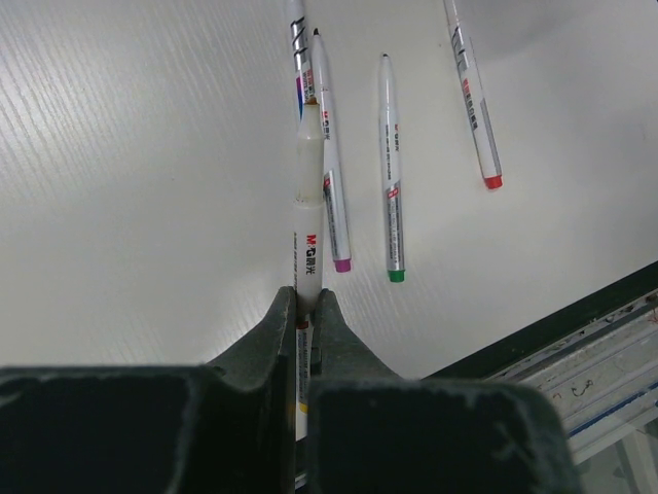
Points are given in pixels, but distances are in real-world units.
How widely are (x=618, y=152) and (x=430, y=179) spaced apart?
5.83 inches

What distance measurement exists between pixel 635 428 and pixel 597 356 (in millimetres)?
77

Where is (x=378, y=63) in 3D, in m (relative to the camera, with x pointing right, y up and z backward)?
(0.029, 0.105, -0.227)

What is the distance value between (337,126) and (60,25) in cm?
14.1

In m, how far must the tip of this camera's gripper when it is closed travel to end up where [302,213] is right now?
0.04

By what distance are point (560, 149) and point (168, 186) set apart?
248 millimetres

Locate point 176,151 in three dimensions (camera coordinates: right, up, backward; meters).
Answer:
(-0.078, 0.050, -0.206)

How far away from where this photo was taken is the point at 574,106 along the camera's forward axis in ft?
0.87

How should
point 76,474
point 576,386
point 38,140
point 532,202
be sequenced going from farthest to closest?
point 576,386 → point 532,202 → point 38,140 → point 76,474

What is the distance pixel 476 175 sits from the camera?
252 millimetres

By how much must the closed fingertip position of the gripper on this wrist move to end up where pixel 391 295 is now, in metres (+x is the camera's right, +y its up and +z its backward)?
(0.038, -0.010, -0.099)

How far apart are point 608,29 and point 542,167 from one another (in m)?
0.10

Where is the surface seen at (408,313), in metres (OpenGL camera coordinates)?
(0.051, -0.040, -0.253)

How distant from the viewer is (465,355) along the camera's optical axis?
0.883ft

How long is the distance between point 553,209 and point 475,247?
0.212 ft

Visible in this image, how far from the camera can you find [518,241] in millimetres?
267

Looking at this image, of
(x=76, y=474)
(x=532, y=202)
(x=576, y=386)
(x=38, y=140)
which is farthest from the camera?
(x=576, y=386)

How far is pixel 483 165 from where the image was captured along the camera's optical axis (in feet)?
0.81

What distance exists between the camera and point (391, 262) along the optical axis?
0.24 meters

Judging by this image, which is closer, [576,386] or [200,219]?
[200,219]

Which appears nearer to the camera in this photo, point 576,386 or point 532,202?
point 532,202

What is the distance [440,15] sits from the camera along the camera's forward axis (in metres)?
0.23

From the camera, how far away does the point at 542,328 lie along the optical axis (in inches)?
11.36

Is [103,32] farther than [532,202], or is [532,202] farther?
[532,202]

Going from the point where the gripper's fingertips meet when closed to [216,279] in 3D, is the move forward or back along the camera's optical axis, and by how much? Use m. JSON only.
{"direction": "forward", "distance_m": 0.070}

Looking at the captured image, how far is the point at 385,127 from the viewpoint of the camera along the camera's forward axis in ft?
0.75

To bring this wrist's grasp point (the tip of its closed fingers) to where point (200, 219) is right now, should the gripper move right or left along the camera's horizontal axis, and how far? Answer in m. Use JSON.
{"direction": "left", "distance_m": 0.068}
